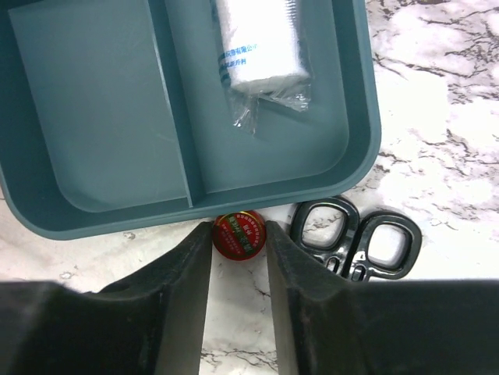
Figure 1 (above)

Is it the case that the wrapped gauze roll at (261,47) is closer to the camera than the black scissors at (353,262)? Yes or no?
Yes.

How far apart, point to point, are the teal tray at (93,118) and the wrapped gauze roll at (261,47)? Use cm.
Just about 9.0 centimeters.

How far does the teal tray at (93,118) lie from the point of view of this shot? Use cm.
Its depth is about 14.7 centimeters.

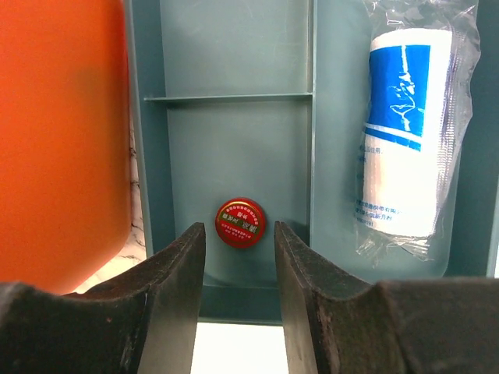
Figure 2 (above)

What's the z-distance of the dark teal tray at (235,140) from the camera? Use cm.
The dark teal tray at (235,140) sits about 15.7 centimeters away.

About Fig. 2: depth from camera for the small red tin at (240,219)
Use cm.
Close to 15.8 centimeters.

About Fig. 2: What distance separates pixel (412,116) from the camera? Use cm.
Looks like 12.0 centimeters.

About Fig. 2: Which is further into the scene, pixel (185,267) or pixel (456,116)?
Looks like pixel (456,116).

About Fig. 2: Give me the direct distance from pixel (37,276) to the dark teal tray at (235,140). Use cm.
Best guess: 10.0 centimeters.

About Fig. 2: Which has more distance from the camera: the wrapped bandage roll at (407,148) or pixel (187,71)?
Pixel (187,71) is more distant.

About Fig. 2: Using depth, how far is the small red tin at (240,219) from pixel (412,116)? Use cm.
Somewhere around 9.0 centimeters.

